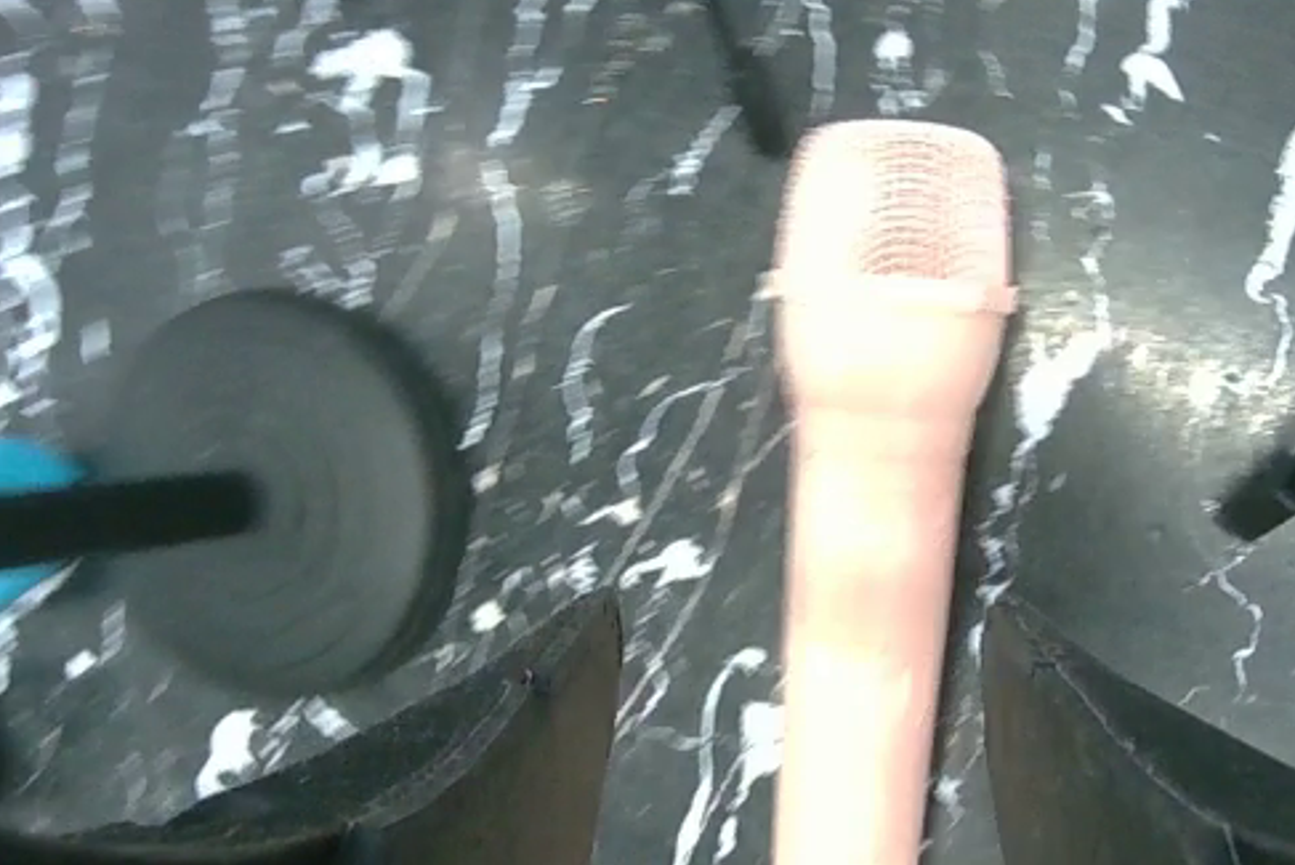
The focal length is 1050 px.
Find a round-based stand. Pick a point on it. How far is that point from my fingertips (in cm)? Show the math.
Where the fingertips would meet: pixel (796, 620), depth ≈ 14.9 cm
Round-based stand: pixel (277, 389), depth ≈ 27.1 cm
Ahead = object depth - fingertip depth = 27.1 - 14.9 = 12.2 cm
Right of the fingertips ≈ -13.7 cm
Down from the fingertips ≈ -4.4 cm
Distance = √(ahead² + right² + down²) = √(12.2² + (-13.7)² + (-4.4)²) = 18.9 cm
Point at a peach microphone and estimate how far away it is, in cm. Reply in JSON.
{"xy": [892, 291], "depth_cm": 18.9}
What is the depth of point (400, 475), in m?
0.27
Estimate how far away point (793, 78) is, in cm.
24.4
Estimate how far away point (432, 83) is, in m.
0.27
